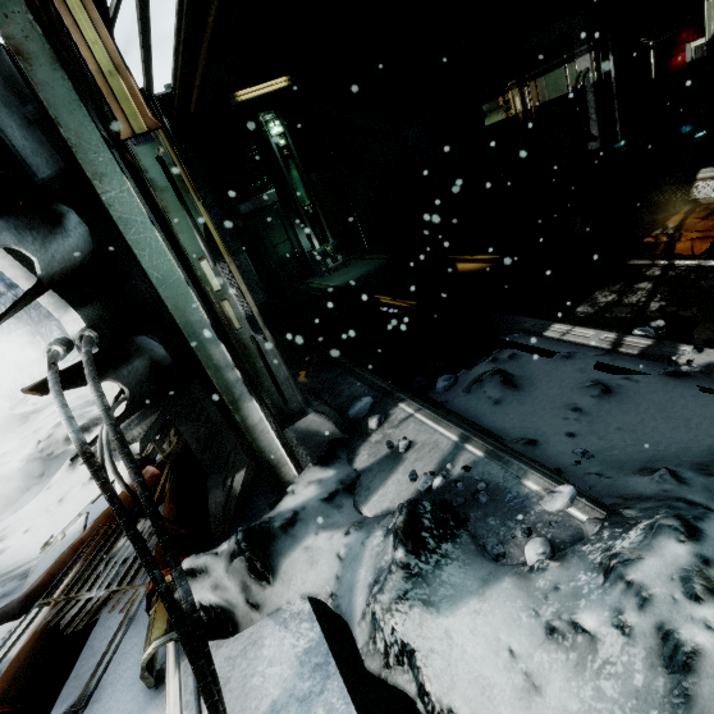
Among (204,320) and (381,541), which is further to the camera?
(204,320)

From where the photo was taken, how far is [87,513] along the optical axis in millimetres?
3531

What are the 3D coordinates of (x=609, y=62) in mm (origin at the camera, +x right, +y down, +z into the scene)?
(4690, -5443, 7559)

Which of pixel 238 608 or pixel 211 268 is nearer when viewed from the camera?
pixel 238 608

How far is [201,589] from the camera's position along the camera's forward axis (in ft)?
6.21

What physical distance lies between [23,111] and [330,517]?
2.45 meters

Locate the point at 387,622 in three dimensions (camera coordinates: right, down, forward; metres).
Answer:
(0.11, 0.93, 1.41)

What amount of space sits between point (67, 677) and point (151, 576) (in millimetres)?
1230

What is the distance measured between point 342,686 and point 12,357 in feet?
43.1

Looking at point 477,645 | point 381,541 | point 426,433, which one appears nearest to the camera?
point 477,645

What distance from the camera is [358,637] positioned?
5.18ft

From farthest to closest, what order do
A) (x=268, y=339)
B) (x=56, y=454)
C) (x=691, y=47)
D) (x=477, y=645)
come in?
(x=691, y=47)
(x=56, y=454)
(x=268, y=339)
(x=477, y=645)

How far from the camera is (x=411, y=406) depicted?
9.58ft

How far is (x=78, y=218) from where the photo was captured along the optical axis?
206cm

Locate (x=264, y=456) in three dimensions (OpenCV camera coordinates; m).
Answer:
(-0.56, 0.61, 2.49)

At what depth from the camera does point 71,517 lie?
13.3 feet

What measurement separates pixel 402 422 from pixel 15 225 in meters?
2.26

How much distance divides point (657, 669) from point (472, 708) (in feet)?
1.73

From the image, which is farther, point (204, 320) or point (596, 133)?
point (596, 133)

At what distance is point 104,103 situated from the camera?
172 cm

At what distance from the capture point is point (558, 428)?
2.66m

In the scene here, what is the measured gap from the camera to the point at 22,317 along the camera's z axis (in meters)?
11.7

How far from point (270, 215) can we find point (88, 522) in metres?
8.73
